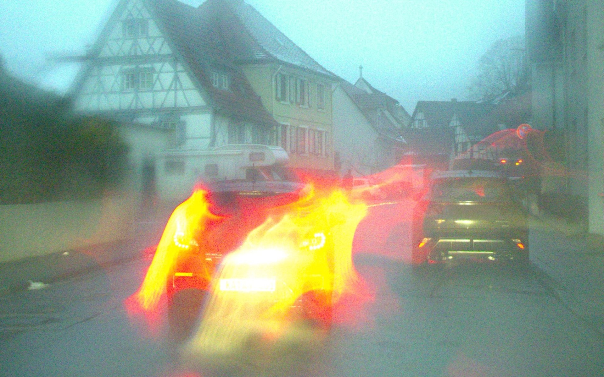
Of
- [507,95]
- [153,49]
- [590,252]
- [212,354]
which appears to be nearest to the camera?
[212,354]

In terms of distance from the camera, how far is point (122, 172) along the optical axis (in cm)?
2508

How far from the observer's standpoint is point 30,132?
1828 cm

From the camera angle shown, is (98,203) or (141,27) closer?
(98,203)

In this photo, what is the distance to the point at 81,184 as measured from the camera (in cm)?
2164

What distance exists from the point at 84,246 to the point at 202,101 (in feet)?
98.5

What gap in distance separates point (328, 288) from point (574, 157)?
27.4 metres

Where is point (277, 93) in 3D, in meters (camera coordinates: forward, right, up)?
(57.69, -1.22, 4.86)

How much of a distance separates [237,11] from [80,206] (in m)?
40.8

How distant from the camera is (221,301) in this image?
31.2 ft

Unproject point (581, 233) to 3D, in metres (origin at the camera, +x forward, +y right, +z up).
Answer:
(24.88, 6.50, -1.13)

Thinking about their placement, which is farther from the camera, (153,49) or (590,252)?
(153,49)

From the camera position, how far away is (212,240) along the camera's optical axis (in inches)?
380

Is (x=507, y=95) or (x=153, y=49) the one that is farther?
(x=153, y=49)

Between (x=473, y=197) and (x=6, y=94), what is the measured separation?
7822 millimetres

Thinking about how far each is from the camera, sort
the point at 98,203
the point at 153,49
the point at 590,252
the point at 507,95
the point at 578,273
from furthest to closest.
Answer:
the point at 153,49 > the point at 507,95 > the point at 98,203 > the point at 590,252 > the point at 578,273

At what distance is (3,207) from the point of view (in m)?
17.5

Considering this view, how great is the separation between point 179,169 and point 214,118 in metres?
4.80

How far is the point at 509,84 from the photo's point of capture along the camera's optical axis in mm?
41521

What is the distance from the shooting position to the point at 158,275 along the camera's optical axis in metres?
9.49

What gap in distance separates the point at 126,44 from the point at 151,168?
9.03 metres

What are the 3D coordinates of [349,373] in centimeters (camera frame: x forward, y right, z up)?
(829, 38, -144)

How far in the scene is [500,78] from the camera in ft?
136
